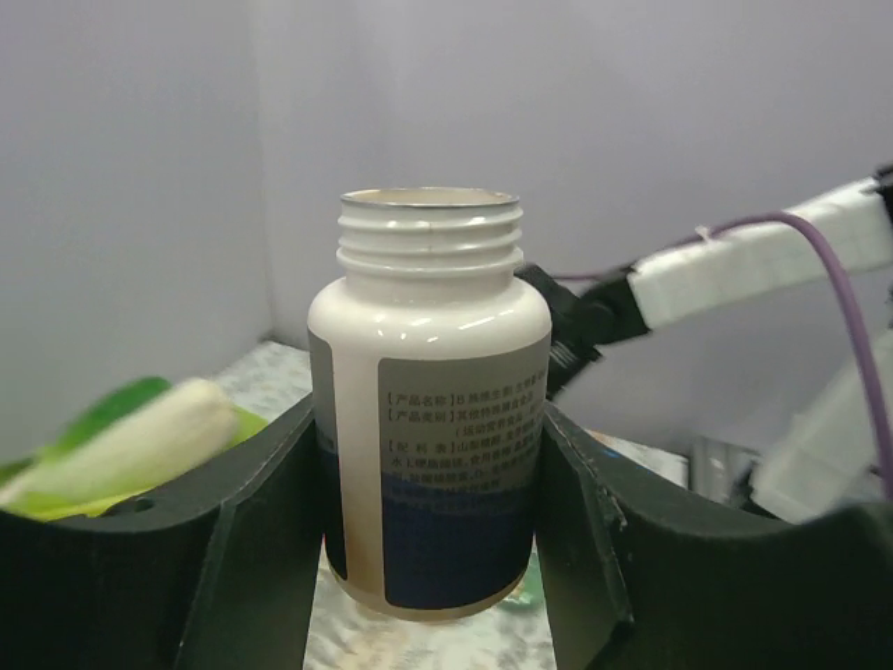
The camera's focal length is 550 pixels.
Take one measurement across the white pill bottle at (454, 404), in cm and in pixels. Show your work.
Physical size ≈ 4.5 cm
Opposite edges: (314, 404), (543, 404)
Size in the image = 543 - 314 = 229 px
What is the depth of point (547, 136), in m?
0.709
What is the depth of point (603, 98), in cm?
66.6
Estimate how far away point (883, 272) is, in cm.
62.3
